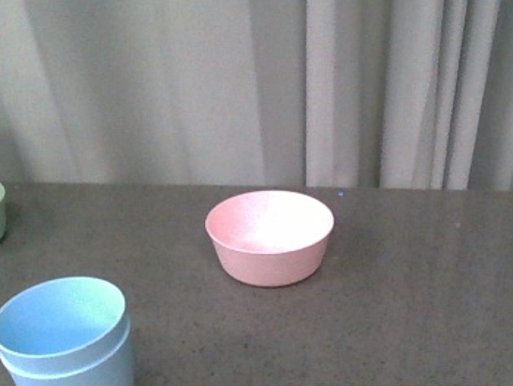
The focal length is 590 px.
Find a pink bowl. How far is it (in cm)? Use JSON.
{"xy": [268, 235], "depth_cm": 60.4}
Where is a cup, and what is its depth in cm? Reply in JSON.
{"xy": [60, 335], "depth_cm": 38.7}
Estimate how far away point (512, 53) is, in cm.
63.0
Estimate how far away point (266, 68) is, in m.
0.637
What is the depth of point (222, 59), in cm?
63.7
